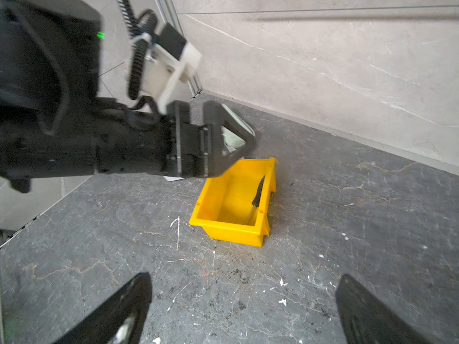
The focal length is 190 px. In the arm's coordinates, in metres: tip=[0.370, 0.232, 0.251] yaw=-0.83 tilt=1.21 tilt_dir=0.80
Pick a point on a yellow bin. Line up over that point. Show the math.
Yellow bin: at (224, 203)
Spot straight below the gripper: (273, 330)
Offset right in the picture ~ -0.083 m
Offset up in the picture ~ 0.203 m
Picture right, in the arm's axes = (cos(yaw), sin(yaw)) = (cos(-0.83), sin(-0.83)) = (0.675, -0.738)
Picture up, in the arm's axes = (-sin(yaw), cos(yaw)) = (0.738, 0.675)
Move = offset right * picture right + offset up * picture up = -0.083 * (0.675, -0.738) + 0.203 * (0.738, 0.675) = (0.094, 0.198) m
Goal = tip + move = (0.370, 0.232) + (0.094, 0.198) = (0.464, 0.430) m
Length of the move = sqrt(0.094**2 + 0.198**2) = 0.219 m
Lined up to begin with (within 0.02 m)? 0.219 >= 0.02, so no
